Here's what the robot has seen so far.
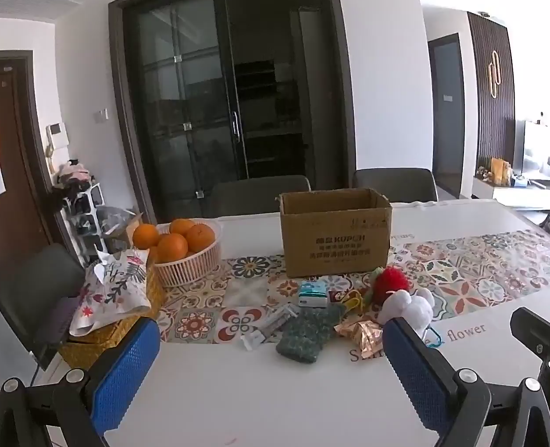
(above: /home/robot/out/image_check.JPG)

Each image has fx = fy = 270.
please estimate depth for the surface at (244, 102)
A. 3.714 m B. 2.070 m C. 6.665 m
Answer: B
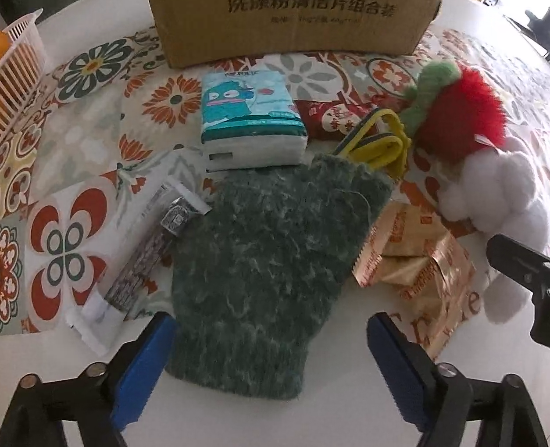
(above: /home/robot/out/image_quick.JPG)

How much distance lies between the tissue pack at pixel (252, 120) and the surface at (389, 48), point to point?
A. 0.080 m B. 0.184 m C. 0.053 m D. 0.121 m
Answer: B
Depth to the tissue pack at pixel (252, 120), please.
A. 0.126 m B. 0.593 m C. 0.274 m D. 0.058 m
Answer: A
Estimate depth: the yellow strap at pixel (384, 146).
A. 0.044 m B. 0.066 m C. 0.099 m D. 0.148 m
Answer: D
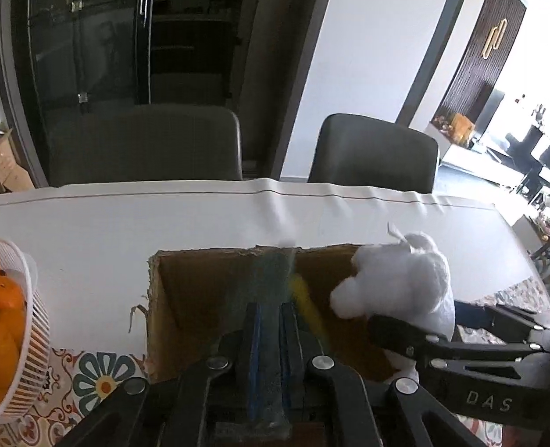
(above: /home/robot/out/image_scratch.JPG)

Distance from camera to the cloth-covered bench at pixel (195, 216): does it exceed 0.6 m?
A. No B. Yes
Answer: A
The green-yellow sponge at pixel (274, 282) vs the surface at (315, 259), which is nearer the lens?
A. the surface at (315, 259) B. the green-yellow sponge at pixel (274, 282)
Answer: B
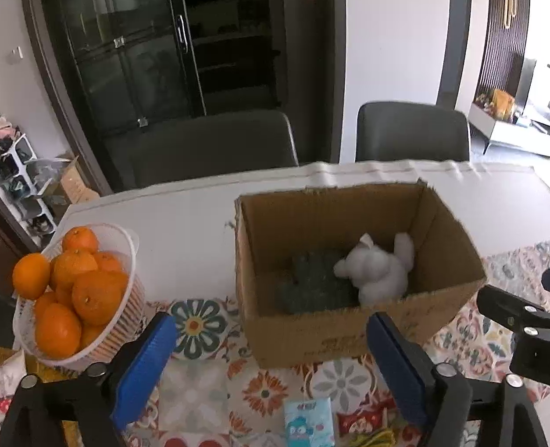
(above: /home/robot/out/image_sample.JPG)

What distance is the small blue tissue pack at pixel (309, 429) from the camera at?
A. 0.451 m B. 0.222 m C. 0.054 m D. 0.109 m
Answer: B
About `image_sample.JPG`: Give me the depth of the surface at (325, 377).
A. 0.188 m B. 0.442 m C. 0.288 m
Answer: C
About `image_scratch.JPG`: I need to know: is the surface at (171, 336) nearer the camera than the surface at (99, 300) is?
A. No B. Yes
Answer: B
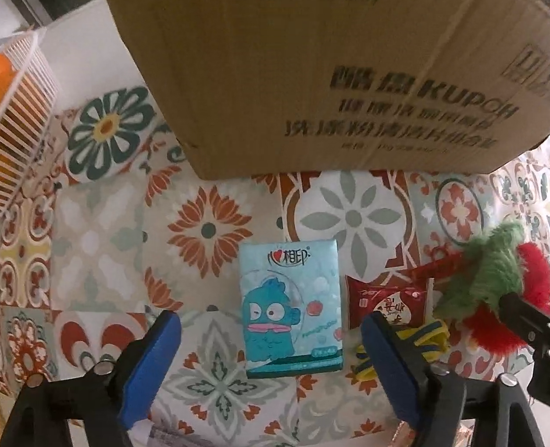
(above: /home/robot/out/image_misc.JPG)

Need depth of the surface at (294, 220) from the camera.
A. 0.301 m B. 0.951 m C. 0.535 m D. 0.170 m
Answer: D
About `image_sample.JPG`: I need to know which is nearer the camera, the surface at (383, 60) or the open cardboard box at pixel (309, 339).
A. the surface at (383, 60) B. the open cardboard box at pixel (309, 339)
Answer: B
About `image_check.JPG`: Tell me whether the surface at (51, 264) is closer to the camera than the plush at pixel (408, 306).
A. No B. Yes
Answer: A
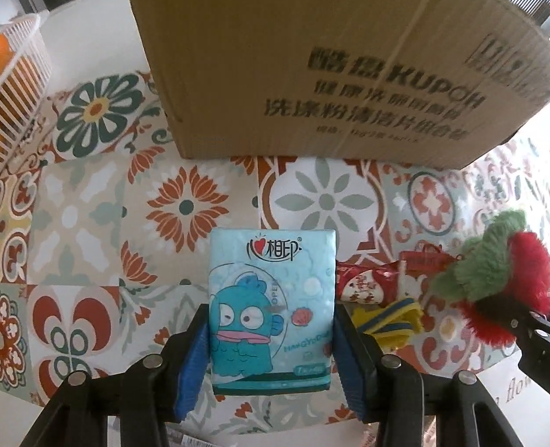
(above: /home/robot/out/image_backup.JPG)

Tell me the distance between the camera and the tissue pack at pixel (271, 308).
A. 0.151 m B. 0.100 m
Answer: B
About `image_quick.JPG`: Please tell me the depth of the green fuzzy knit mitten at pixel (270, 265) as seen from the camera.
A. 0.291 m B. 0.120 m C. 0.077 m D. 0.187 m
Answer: B
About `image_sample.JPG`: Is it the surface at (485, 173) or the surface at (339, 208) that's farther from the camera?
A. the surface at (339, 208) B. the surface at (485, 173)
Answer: B
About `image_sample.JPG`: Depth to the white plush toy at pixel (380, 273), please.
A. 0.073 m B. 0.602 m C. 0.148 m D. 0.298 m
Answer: D
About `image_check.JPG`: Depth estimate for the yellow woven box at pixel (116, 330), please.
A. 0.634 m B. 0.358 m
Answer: B
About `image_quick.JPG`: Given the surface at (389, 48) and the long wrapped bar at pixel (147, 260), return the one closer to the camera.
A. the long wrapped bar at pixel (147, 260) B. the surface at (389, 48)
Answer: A
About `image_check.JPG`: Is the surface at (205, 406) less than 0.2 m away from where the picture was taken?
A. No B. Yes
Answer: A
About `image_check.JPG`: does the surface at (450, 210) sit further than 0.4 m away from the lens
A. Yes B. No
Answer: A
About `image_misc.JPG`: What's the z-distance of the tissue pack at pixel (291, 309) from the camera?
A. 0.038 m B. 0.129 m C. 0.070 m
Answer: B
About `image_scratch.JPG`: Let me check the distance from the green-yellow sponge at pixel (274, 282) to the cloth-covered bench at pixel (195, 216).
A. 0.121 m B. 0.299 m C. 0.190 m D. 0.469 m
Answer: B
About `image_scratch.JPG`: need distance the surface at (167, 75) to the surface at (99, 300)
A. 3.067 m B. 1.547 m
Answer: A
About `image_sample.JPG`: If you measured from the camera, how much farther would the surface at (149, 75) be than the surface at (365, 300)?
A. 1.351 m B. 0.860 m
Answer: B
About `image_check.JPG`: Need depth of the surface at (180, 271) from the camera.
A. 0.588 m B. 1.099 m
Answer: A
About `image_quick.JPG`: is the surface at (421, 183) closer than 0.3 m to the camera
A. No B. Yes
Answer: B
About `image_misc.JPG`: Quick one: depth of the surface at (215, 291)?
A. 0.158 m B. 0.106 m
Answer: A
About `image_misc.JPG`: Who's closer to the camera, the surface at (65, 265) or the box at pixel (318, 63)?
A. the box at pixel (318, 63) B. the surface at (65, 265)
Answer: A
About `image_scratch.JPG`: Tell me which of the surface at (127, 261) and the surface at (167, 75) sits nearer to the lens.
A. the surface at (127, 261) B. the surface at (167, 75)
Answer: A
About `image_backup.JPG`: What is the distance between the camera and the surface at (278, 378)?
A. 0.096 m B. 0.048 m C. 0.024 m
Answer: A
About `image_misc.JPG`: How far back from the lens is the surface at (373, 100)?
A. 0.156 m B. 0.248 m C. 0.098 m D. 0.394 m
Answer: C
